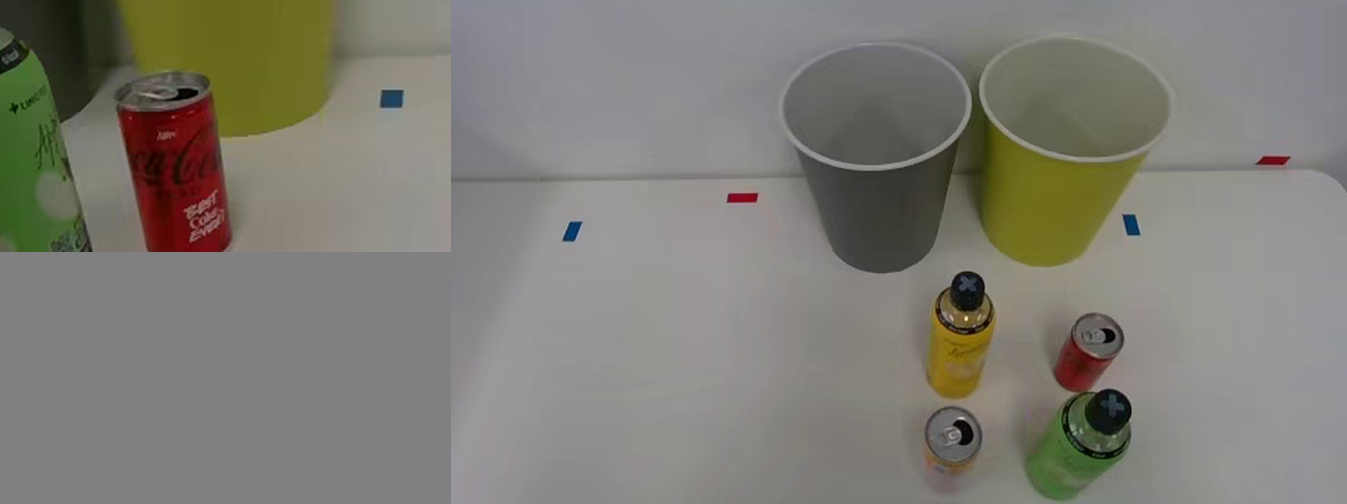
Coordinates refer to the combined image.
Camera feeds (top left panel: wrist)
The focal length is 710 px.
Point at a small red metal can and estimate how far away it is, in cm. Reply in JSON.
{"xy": [177, 170], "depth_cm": 37.7}
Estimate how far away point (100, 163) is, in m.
0.535
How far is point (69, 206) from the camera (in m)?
0.287
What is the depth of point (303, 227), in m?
0.439
